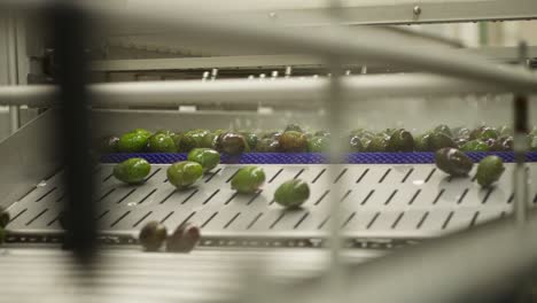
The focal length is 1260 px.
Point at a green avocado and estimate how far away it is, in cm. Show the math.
Pixel: (132, 170)
Opposite edges: (114, 173), (150, 166)
Apparent size = sqrt((150 - 114)^2 + (173 - 166)^2) = 37 px
Actual size: about 10.2 cm
Distance = focal length * actual size / apparent size = 1260 * 10.2 / 37 = 347.4 cm
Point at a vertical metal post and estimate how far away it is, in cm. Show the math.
Pixel: (520, 148)
Opposite edges: (520, 224), (522, 43)
Apparent size = sqrt((522 - 520)^2 + (224 - 43)^2) = 181 px
Actual size: about 38.3 cm
Distance = focal length * actual size / apparent size = 1260 * 38.3 / 181 = 266.6 cm
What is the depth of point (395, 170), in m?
3.401
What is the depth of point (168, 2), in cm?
179.6
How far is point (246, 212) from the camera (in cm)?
320.6
